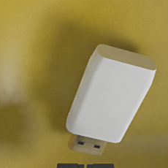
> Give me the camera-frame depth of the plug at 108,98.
About 4 inches from the camera.
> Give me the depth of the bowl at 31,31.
About 4 inches from the camera.
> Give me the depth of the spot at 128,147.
About 5 inches from the camera.
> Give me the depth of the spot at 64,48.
About 4 inches from the camera.
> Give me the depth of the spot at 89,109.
About 4 inches from the camera.
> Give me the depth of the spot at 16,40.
About 4 inches from the camera.
